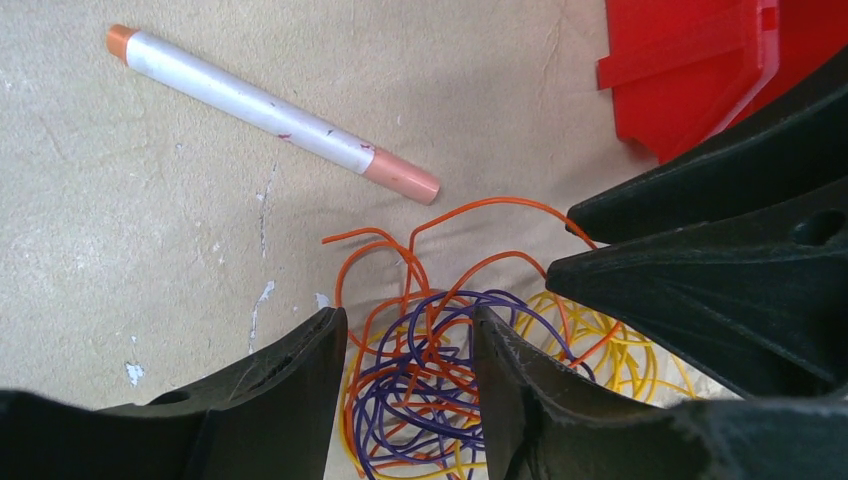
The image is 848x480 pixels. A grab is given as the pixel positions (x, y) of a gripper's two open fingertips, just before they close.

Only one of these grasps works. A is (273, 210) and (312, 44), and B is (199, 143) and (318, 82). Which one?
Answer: A

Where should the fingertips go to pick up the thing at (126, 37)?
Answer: [[274, 169], [311, 83]]

